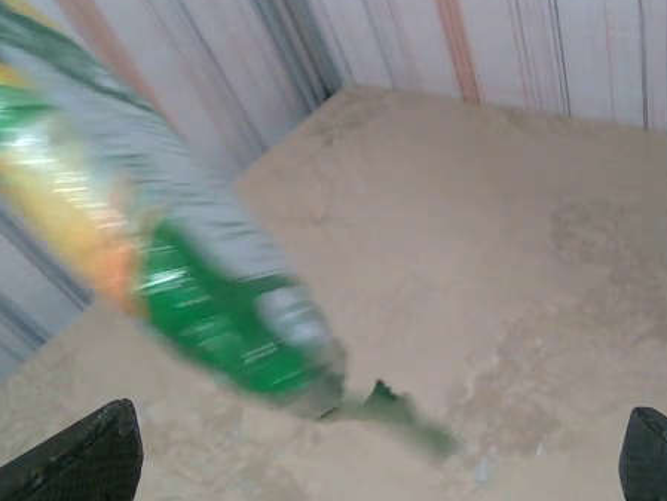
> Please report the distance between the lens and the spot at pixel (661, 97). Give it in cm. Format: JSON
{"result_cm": 55.4}
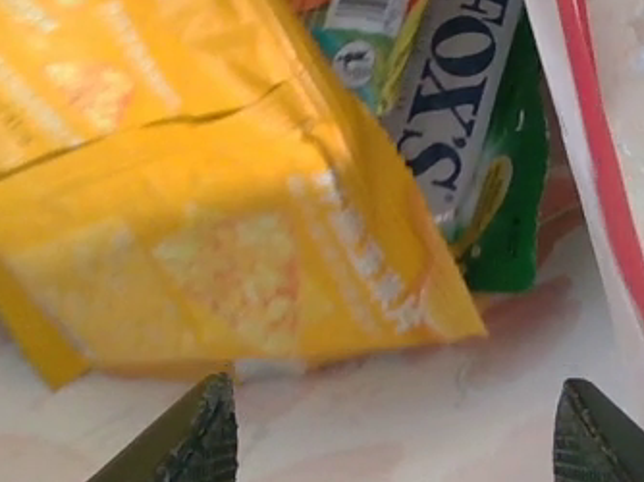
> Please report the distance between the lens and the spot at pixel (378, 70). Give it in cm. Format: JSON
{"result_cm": 17.2}
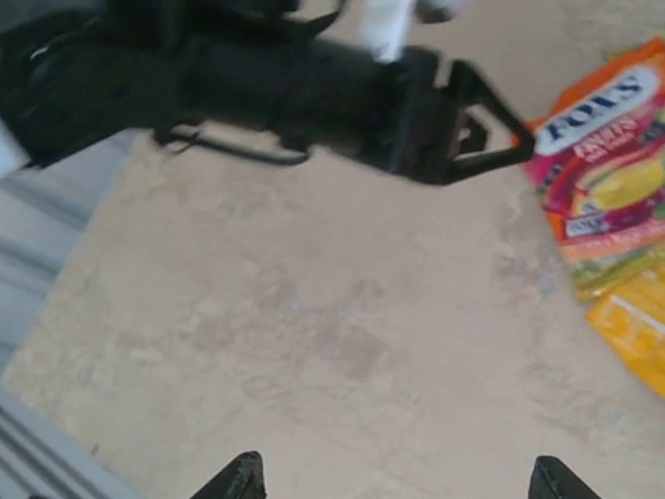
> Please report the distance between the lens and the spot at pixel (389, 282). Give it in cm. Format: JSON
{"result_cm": 52.6}
